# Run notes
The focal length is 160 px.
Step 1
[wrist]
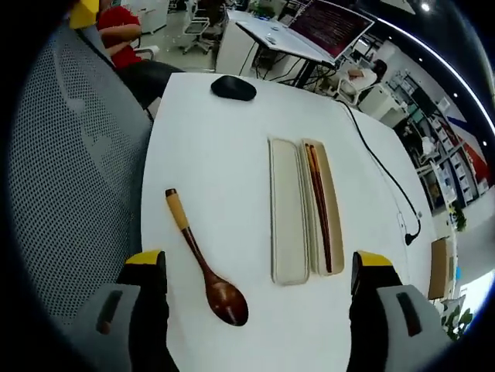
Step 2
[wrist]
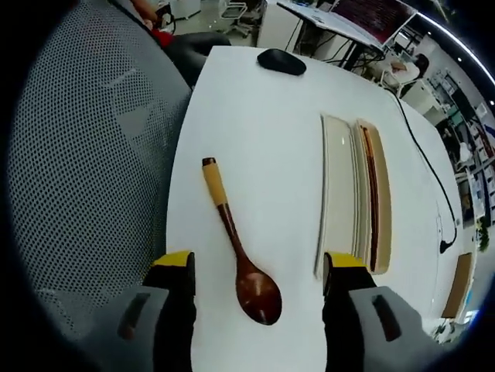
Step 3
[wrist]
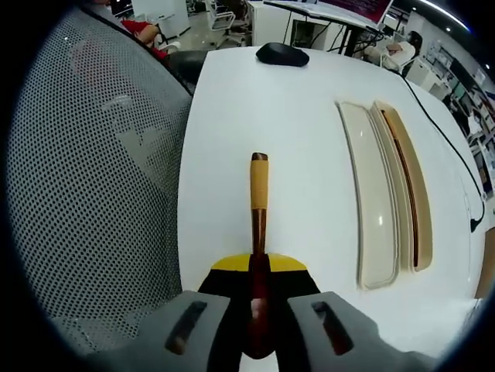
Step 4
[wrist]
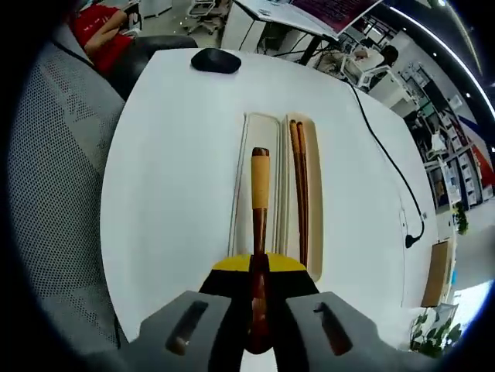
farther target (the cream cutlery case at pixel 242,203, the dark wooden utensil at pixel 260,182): The cream cutlery case
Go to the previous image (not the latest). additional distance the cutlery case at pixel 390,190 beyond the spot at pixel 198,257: 2.1 centimeters
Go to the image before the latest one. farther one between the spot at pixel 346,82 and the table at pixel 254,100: The spot at pixel 346,82
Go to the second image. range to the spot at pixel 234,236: 14.9 centimeters
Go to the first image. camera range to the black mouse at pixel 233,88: 30.4 centimeters
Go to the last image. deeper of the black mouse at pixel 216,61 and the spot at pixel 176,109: The black mouse at pixel 216,61
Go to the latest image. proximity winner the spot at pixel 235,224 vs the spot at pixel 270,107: The spot at pixel 235,224
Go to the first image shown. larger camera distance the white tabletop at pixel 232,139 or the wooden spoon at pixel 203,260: The white tabletop
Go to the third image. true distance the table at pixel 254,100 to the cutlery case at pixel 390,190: 20.3 centimeters
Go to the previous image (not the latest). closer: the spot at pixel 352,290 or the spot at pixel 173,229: The spot at pixel 352,290
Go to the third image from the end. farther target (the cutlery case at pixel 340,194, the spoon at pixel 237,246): The cutlery case
